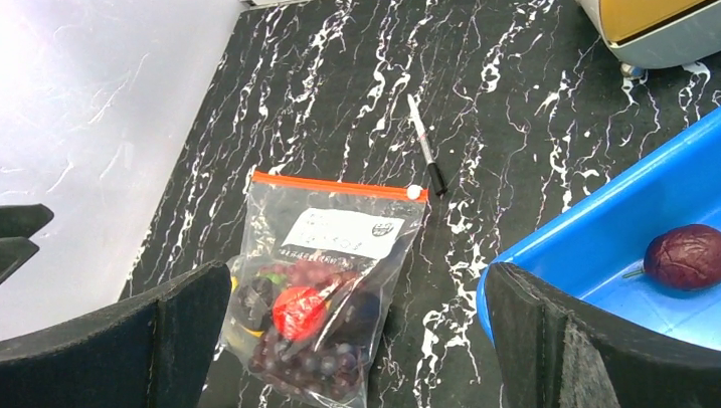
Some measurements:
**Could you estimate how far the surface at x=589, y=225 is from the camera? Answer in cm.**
Maybe 32.4 centimeters.

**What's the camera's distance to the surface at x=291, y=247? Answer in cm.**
51.1 centimeters or so.

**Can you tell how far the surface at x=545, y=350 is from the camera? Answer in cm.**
Its depth is about 9.7 centimeters.

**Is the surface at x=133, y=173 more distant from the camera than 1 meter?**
no

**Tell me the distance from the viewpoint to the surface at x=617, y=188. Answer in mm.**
Approximately 313 millimeters.

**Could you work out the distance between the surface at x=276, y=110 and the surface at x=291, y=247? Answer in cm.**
Roughly 31.7 centimeters.

